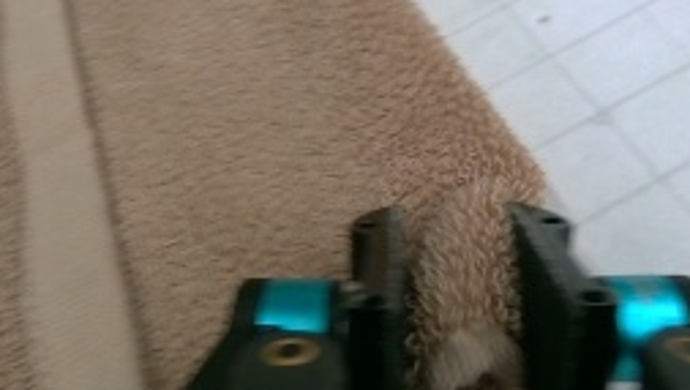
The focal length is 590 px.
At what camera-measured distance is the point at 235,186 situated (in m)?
0.126

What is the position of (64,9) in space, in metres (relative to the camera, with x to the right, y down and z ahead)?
(-0.080, -0.053, 0.180)

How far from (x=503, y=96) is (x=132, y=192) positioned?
3.36 inches

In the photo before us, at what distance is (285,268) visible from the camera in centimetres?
10.8

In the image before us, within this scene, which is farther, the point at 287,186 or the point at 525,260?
the point at 287,186

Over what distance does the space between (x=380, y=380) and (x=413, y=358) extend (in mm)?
13

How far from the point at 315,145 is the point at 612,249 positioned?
0.064 meters

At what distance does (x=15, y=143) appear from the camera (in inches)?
6.27

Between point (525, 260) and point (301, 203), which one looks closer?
point (525, 260)

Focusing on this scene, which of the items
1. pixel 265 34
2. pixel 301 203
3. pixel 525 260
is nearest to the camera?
pixel 525 260

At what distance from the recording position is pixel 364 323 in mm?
74

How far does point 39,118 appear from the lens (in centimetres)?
16.3

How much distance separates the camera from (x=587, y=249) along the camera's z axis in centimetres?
11.1

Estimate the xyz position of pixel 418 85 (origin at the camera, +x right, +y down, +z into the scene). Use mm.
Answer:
(17, -24, 135)

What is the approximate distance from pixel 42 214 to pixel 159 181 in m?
0.031

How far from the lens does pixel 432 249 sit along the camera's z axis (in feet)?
0.314

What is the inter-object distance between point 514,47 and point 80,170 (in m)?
0.108

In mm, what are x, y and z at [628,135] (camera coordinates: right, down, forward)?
(60, -13, 121)

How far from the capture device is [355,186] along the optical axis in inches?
4.60

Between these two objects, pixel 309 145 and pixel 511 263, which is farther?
pixel 309 145

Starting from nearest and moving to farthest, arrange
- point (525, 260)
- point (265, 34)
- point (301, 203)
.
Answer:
point (525, 260) < point (301, 203) < point (265, 34)

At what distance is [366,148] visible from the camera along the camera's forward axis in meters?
0.123

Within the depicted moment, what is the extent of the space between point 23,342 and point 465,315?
0.272ft
